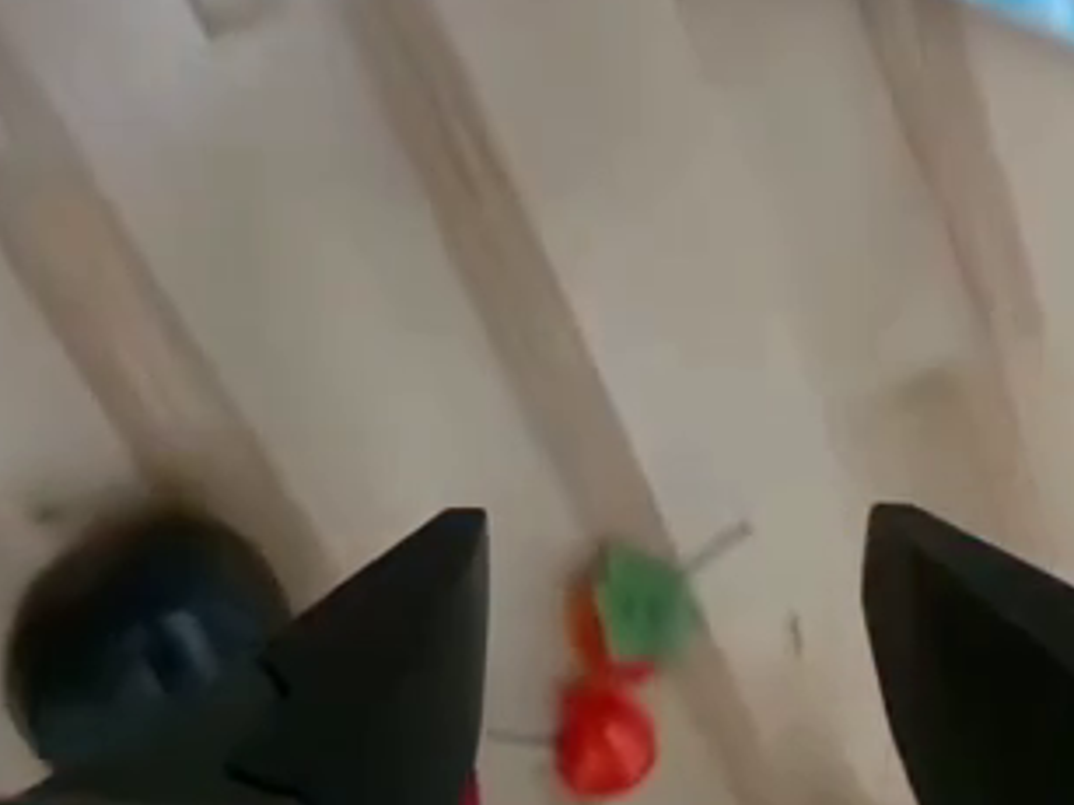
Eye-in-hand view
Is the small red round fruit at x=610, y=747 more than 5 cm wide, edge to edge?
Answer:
no
